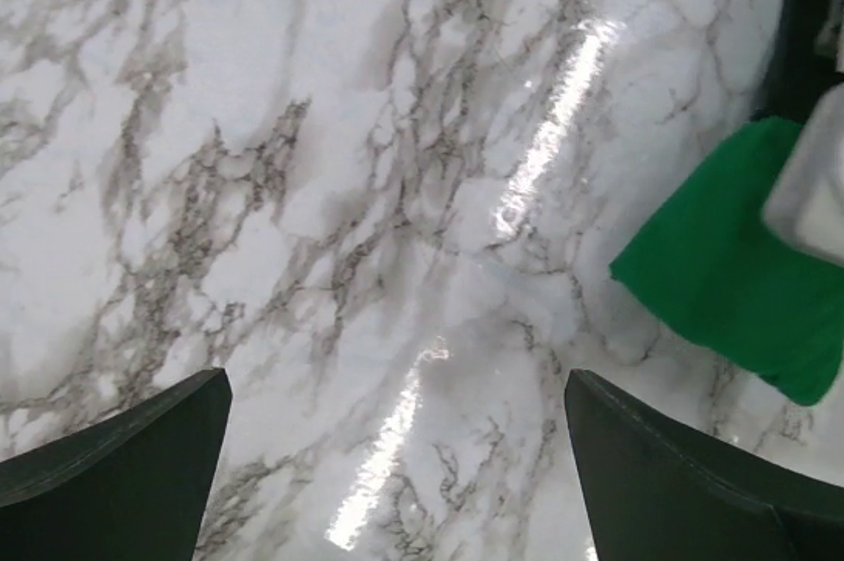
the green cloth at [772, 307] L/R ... Right
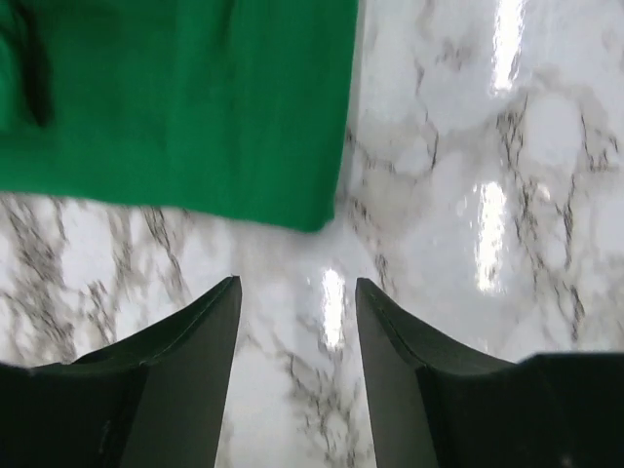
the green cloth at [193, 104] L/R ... Left
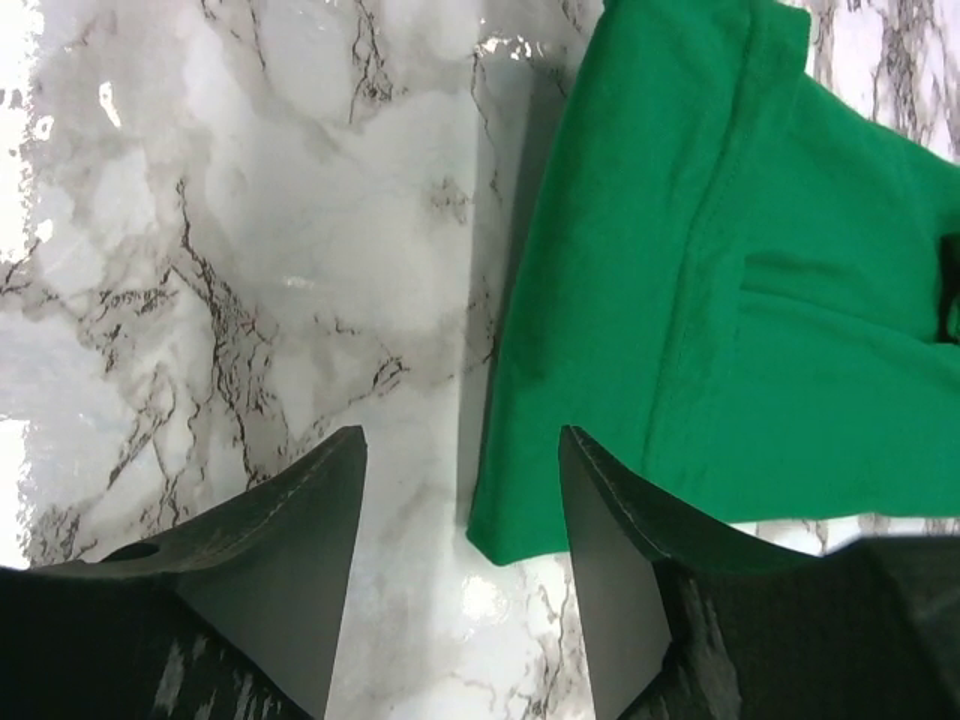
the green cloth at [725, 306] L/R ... Right
